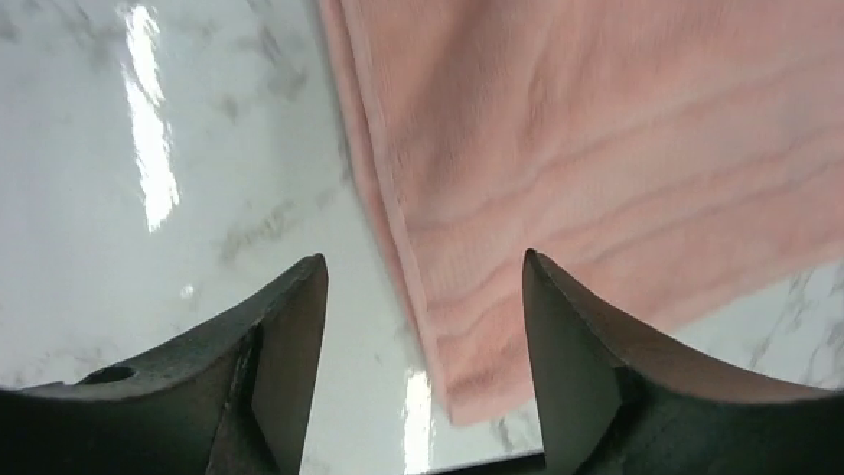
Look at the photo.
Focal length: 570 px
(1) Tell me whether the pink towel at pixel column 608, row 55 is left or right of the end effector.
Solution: Pretty sure it's right.
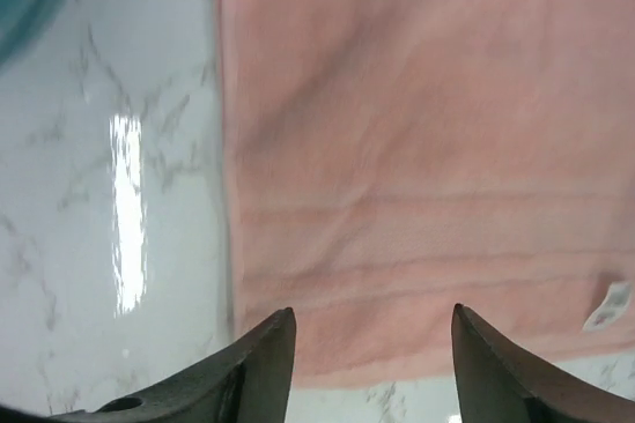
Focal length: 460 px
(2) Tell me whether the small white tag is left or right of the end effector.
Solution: Pretty sure it's right.
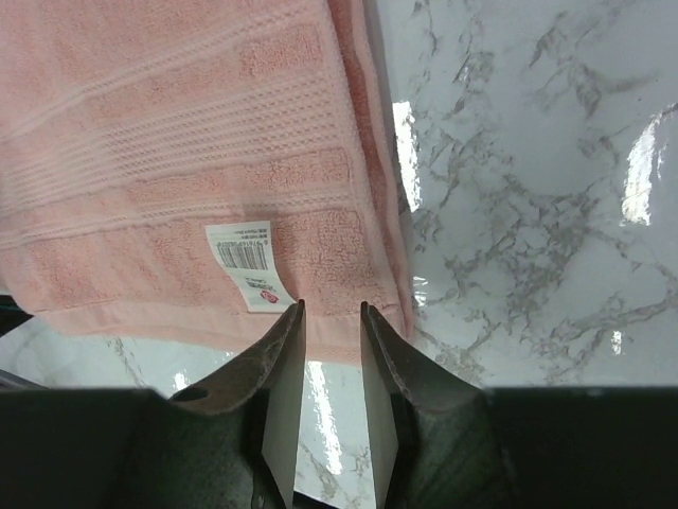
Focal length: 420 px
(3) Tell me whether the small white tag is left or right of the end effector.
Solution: Pretty sure it's left.
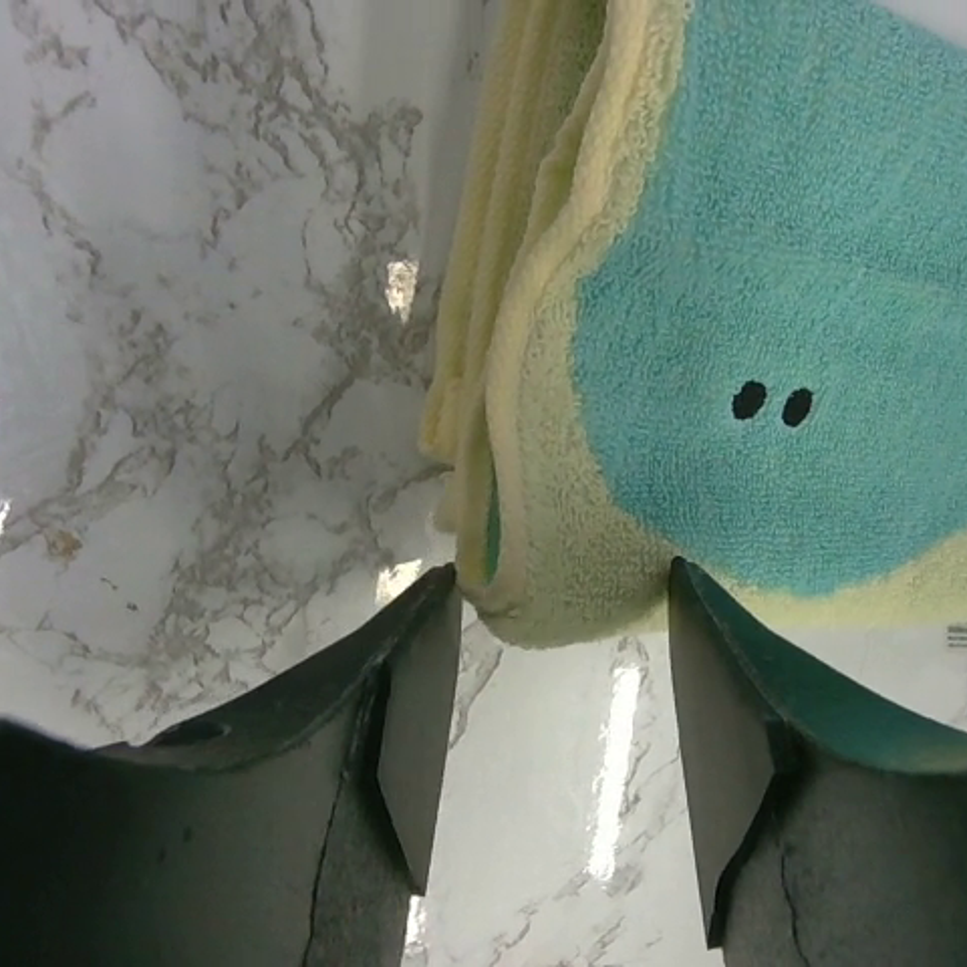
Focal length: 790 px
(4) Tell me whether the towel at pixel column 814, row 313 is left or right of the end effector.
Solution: Pretty sure it's right.
